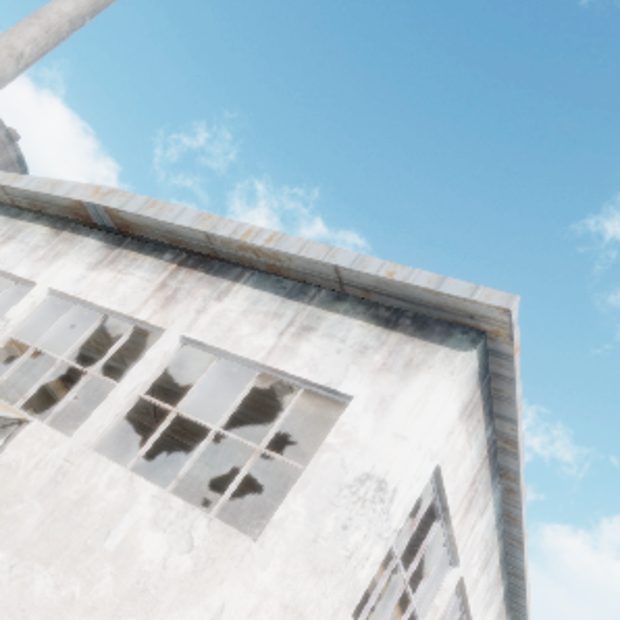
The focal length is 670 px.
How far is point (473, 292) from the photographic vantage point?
33.3 feet

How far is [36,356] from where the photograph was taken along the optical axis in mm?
21612

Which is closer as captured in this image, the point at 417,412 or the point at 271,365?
the point at 417,412

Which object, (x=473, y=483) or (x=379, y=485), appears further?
(x=473, y=483)

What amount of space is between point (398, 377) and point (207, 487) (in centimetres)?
1966

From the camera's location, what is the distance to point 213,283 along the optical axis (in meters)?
12.9

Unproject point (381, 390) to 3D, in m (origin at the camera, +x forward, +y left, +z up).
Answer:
(10.05, -1.06, -1.23)

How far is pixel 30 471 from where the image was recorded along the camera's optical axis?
419 inches

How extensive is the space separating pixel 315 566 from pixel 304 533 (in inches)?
19.4

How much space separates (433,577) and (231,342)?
12.2m

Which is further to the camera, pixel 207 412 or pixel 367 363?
pixel 207 412

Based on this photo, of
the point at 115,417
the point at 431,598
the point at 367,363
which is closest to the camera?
the point at 367,363

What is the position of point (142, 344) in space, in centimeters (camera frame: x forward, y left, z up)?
(1973, 506, -107)

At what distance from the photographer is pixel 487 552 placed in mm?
14079

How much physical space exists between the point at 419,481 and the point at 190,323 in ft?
16.9

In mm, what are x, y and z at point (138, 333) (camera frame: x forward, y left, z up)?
(19309, 5072, -742)

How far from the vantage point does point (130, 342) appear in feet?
66.2

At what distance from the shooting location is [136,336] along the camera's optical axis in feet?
64.0

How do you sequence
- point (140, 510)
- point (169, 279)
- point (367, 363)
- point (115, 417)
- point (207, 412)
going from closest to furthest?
point (140, 510)
point (367, 363)
point (115, 417)
point (169, 279)
point (207, 412)

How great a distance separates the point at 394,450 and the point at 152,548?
3.65 metres

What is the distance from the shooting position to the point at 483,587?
14.6 m

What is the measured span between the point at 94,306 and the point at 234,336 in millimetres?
3662

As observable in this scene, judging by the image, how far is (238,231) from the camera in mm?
12783
